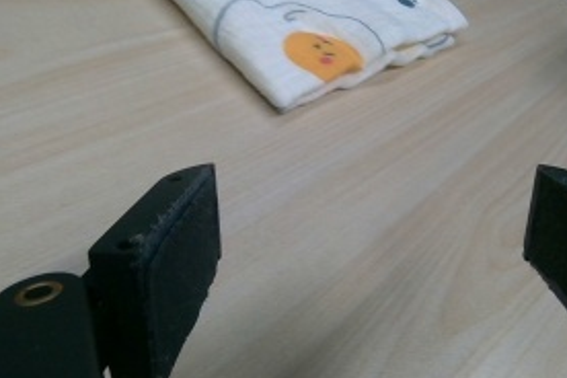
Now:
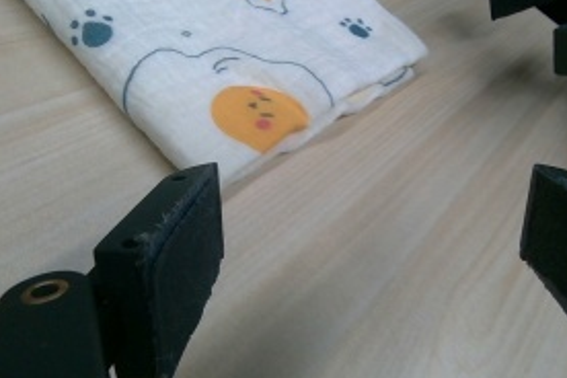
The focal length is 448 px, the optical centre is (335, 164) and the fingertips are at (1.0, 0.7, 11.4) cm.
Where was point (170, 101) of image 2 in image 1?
[252, 35]
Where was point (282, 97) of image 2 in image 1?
[341, 43]
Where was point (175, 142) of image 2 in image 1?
[256, 65]
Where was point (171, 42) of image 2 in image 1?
out of view
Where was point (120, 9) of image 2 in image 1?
out of view
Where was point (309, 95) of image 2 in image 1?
[363, 43]
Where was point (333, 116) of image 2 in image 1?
[384, 62]
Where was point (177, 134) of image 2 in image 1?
[258, 58]
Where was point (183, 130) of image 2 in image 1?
[262, 56]
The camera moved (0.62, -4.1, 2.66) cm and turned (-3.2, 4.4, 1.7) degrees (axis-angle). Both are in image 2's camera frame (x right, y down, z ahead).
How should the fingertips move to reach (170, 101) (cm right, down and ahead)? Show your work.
In image 1: (252, 35)
Lens distortion: small
With the camera's turn undone = (252, 35) rotated by (3.2, -4.4, -1.7) degrees = (210, 8)
Shift in y = 8 - 101 = -93 px
Pixels from centre = 8 - 164 = -156 px
Depth = (focal length · move down - pixels from centre · move ahead) / shift = (448 · (-4.1) - (-156) · 2.66) / (-93) = (-1836.8 - (-414.96)) / (-93) = -1421.84 / (-93) = 15.3 cm
Right of the camera = (x - centre x) · depth / focal length = (170 - 335) · 15.3 / 448 = -5.6 cm
Down from the camera = (y - centre y) · depth / focal length = (101 - 164) · 15.3 / 448 = -2.2 cm
From the fingertips = (right, down, depth) - fingertips = (-5.6, -2.2, 15.3) - (1.0, 0.7, 11.4) = (-6.6, -2.9, 3.9) cm
Between the fingers? no
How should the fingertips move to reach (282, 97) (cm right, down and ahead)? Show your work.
In image 1: (341, 43)
Lens distortion: small
With the camera's turn undone = (341, 43) rotated by (3.2, -4.4, -1.7) degrees = (302, 16)
Shift in y = 16 - 97 = -81 px
Pixels from centre = 16 - 164 = -148 px
Depth = (focal length · move down - pixels from centre · move ahead) / shift = (448 · (-4.1) - (-148) · 2.66) / (-81) = (-1836.8 - (-393.68)) / (-81) = -1443.12 / (-81) = 17.8 cm
Right of the camera = (x - centre x) · depth / focal length = (282 - 335) · 17.8 / 448 = -2.1 cm
Down from the camera = (y - centre y) · depth / focal length = (97 - 164) · 17.8 / 448 = -2.7 cm
From the fingertips = (right, down, depth) - fingertips = (-2.1, -2.7, 17.8) - (1.0, 0.7, 11.4) = (-3.1, -3.4, 6.4) cm
Between the fingers? no
